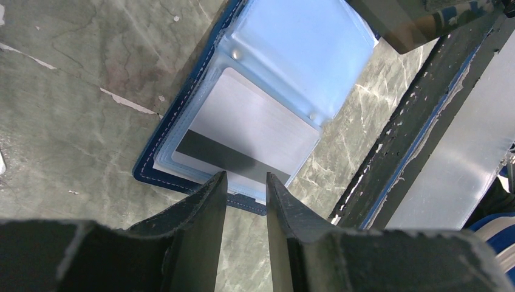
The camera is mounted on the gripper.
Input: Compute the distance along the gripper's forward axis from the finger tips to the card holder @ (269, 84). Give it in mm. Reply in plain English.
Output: The forward distance from the fingertips along the gripper's axis to the card holder @ (269, 84) is 37 mm.
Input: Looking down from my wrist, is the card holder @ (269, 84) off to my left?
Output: no
